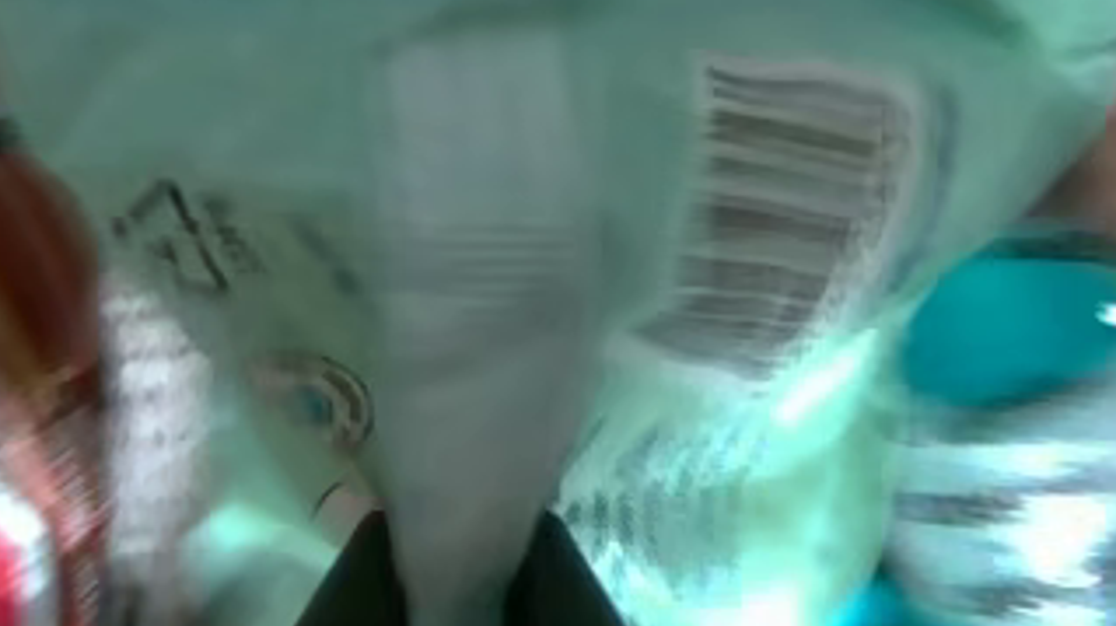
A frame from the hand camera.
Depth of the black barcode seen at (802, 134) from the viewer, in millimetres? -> Looks like 89 mm.
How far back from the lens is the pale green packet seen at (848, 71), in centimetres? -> I'd say 8.9 cm.
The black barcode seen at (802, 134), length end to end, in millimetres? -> It's about 26 mm long.
